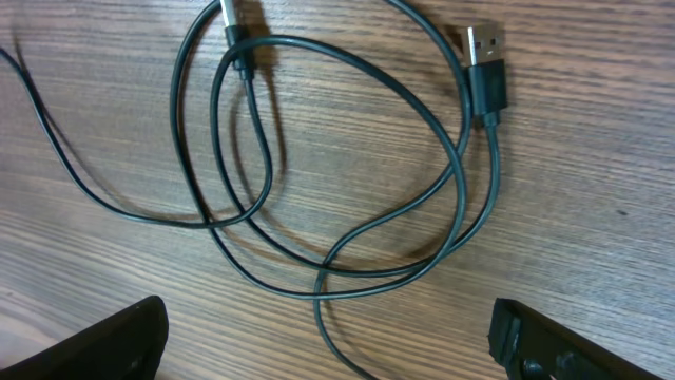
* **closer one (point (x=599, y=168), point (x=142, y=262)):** Point (x=599, y=168).
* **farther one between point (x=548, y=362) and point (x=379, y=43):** Point (x=379, y=43).
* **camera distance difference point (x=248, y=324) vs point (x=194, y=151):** 4cm.
